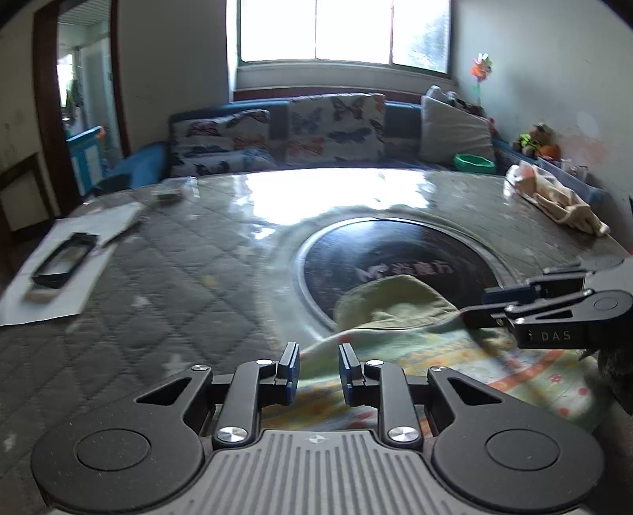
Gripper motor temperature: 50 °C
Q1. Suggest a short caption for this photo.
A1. Robot grippers handling cloth on a table

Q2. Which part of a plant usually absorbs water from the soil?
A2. The roots

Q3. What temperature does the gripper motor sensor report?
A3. 50 °C

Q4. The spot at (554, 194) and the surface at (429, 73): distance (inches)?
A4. 102.2

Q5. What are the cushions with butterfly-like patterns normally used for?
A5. They are used to make a seat more comfortable and decorative.

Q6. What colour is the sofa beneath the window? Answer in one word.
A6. Blue

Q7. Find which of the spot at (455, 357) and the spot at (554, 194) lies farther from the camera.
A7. spot at (554, 194)

